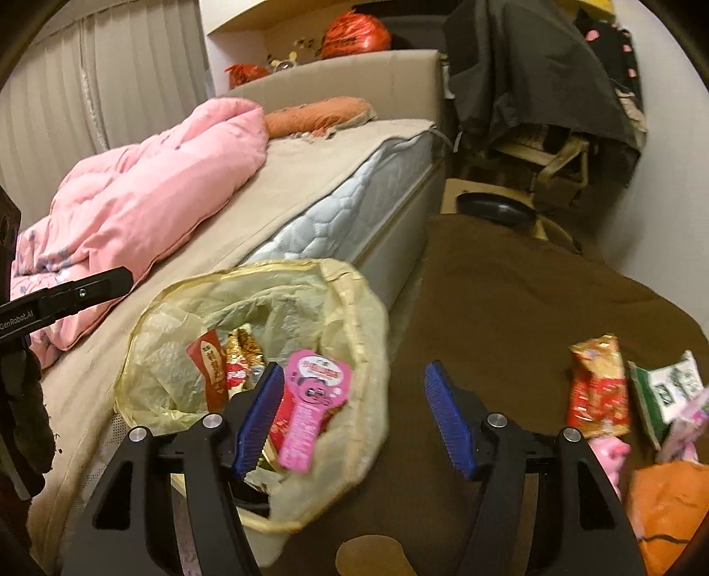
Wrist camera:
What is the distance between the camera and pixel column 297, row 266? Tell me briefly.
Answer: Pixel column 297, row 266 is at a depth of 12.1 in.
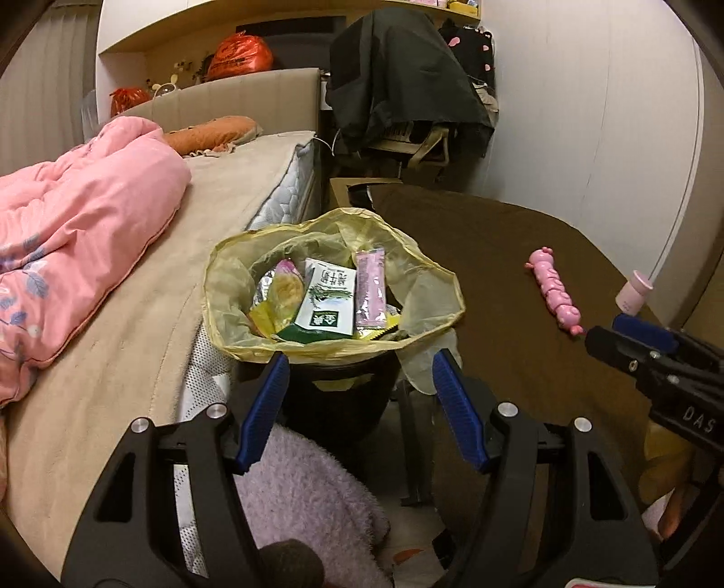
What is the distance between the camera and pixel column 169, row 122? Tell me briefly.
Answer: Pixel column 169, row 122 is at a depth of 39.6 in.
